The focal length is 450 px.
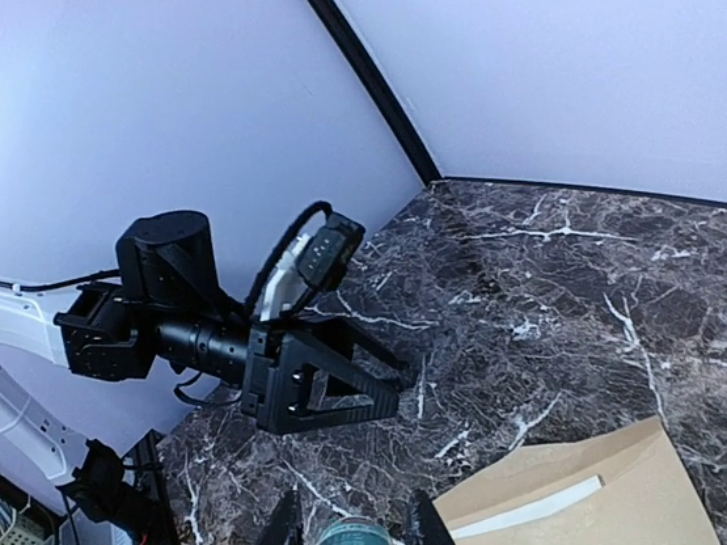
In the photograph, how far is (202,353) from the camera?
31.5 cm

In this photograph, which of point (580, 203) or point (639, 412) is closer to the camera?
point (639, 412)

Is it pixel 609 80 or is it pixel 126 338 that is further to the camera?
pixel 609 80

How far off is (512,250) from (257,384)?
39.7 centimetres

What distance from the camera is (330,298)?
0.724 m

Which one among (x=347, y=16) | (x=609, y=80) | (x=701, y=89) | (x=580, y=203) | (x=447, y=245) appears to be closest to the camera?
(x=701, y=89)

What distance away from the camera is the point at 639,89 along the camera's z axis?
420 mm

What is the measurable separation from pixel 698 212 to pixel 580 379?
253 millimetres

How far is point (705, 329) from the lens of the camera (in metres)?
0.319

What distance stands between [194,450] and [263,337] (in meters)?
0.434

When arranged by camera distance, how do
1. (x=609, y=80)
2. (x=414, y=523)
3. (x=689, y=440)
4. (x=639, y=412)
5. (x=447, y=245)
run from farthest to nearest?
1. (x=447, y=245)
2. (x=609, y=80)
3. (x=639, y=412)
4. (x=689, y=440)
5. (x=414, y=523)

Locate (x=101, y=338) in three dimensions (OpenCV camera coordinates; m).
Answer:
(-0.203, 0.051, 0.306)

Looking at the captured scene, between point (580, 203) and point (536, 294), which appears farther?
point (580, 203)

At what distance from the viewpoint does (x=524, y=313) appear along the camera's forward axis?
0.467 m

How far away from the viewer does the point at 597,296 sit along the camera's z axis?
1.391 ft

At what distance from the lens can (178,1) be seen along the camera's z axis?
1.962 ft

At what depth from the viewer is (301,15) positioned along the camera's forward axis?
712 millimetres

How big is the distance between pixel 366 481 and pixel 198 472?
282 mm

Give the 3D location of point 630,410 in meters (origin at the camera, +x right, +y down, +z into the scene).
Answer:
(0.221, 0.112, 0.314)

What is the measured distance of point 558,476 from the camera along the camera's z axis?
0.307 m

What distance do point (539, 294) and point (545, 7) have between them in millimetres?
340

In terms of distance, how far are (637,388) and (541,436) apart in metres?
0.093

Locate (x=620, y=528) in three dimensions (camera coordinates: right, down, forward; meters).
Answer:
(0.184, 0.180, 0.247)
